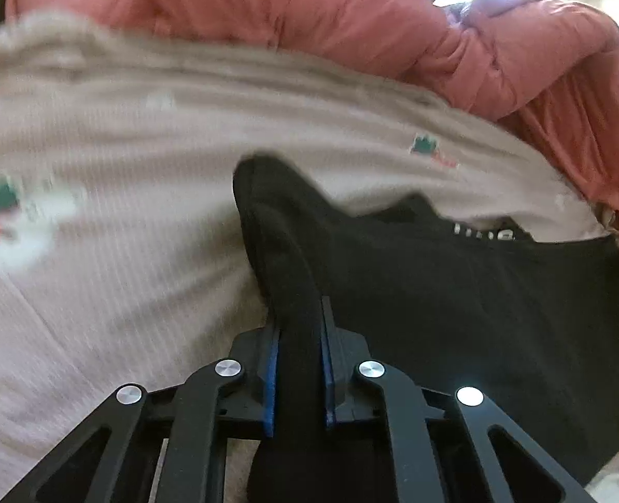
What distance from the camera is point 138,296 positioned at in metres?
0.142

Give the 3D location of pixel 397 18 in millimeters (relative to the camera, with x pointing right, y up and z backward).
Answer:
(129, 326, -352)

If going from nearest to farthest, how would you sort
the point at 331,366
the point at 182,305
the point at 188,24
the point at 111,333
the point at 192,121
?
1. the point at 331,366
2. the point at 111,333
3. the point at 182,305
4. the point at 192,121
5. the point at 188,24

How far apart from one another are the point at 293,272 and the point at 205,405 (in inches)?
2.75

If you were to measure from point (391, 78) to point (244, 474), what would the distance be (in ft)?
1.606

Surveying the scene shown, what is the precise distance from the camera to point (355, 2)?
34.4 centimetres

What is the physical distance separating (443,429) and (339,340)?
0.042 m

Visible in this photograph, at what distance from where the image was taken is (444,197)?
0.285m

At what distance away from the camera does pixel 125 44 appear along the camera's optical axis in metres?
0.304

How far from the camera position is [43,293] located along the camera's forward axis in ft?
0.394

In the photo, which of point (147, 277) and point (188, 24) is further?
point (188, 24)

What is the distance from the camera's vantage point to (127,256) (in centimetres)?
15.4

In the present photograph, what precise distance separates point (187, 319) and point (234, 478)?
0.256 ft

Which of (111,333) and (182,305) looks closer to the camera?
(111,333)

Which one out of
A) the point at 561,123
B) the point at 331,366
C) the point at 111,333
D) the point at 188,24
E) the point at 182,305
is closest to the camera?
the point at 331,366

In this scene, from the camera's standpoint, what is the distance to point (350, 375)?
81mm

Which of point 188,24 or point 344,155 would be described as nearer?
point 344,155

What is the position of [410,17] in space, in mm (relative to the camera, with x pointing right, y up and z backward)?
(152, 335, -355)

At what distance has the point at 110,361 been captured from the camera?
4.54 inches

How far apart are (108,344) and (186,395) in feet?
0.264

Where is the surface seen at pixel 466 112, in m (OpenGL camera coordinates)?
(0.250, 0.214, -0.426)

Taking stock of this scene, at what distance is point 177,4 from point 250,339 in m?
0.417

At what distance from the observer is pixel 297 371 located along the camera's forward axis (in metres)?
0.109
